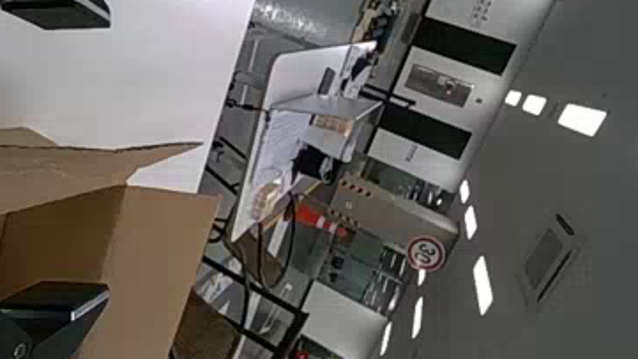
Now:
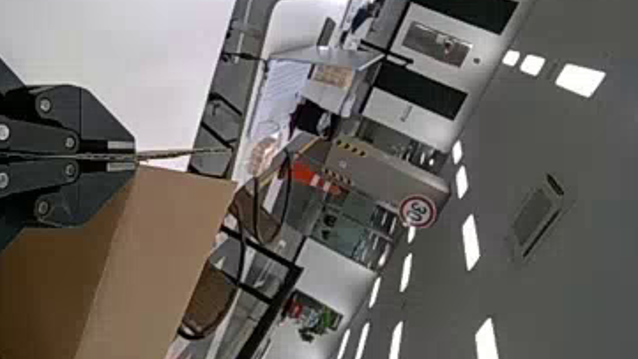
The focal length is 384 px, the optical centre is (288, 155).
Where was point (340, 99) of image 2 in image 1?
[340, 145]
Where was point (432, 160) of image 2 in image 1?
[439, 199]
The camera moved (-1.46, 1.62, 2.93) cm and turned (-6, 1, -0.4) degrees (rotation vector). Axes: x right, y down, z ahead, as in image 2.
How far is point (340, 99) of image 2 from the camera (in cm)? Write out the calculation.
Match in image 1: (340, 145)
Lens distortion: small
Without the rotation = (340, 145) rotated by (6, -1, 0.4) degrees = (334, 105)
Parallax in x = 334 - 340 = -6 px, too small to triangulate
Estimated depth ~ 136.3 cm
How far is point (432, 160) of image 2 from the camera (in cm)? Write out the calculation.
Match in image 1: (439, 199)
Lens distortion: small
Without the rotation = (439, 199) rotated by (6, -1, 0.4) degrees = (430, 159)
Parallax in x = 430 - 432 = -2 px, too small to triangulate
Estimated depth ~ 865.2 cm
